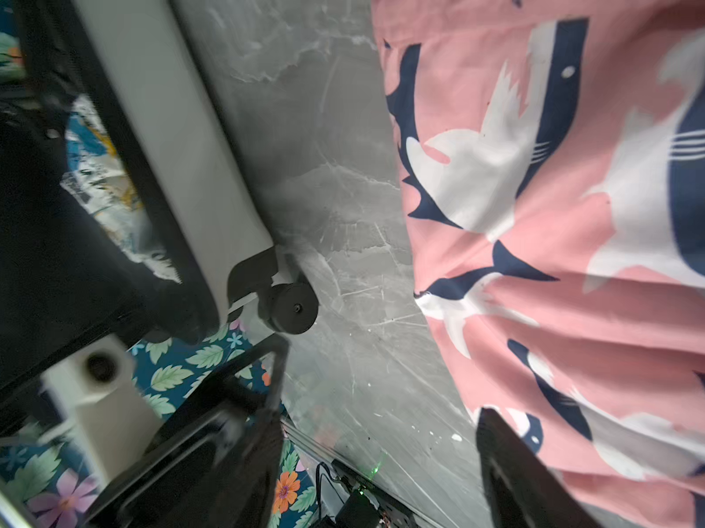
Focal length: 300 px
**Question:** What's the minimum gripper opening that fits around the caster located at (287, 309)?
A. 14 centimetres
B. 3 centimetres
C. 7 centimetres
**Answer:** C.

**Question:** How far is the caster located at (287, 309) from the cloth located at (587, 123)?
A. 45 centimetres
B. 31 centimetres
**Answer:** B.

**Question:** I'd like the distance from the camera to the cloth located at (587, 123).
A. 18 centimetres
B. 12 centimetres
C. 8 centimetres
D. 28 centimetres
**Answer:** B.

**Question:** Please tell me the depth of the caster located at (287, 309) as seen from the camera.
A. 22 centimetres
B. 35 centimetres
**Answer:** B.

